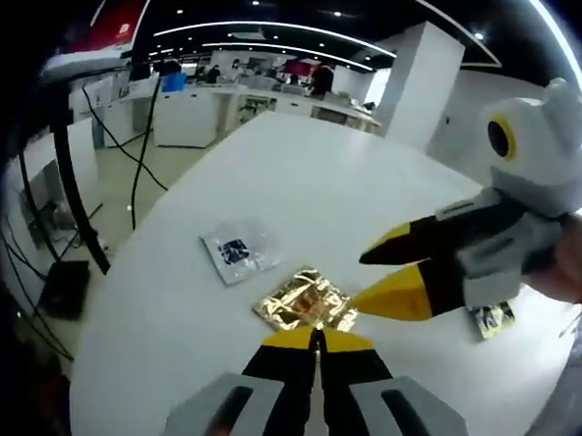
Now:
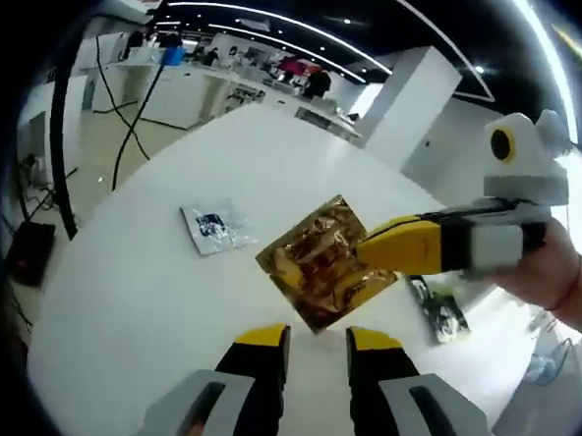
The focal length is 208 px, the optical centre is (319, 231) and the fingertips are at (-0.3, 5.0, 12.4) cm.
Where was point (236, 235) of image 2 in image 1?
[261, 257]
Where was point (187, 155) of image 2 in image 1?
[202, 181]
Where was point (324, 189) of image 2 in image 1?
[349, 186]
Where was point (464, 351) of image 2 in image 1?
[505, 342]
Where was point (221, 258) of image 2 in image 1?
[248, 285]
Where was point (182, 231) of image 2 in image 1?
[206, 261]
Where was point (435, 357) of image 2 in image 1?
[477, 353]
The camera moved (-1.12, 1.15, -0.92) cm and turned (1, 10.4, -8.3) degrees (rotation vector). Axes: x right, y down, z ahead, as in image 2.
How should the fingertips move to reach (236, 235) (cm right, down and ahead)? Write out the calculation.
In image 1: (261, 257)
Lens distortion: too large to triangulate
Depth ≈ 17.6 cm
Right of the camera ≈ -7.4 cm
Down from the camera ≈ 0.4 cm
From the fingertips = (right, down, depth) − fingertips = (-7.4, 0.4, 17.6) − (-0.3, 5.0, 12.4) = (-7.1, -4.6, 5.2) cm
Is that point where the fingertips would close? no
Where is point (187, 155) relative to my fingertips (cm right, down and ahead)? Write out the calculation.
In image 1: (202, 181)
Lens distortion: too large to triangulate
Depth ≈ 22.9 cm
Right of the camera ≈ -18.1 cm
Down from the camera ≈ -10.4 cm
From the fingertips = (right, down, depth) − fingertips = (-18.1, -10.4, 22.9) − (-0.3, 5.0, 12.4) = (-17.8, -15.4, 10.5) cm
Is that point where the fingertips would close? no
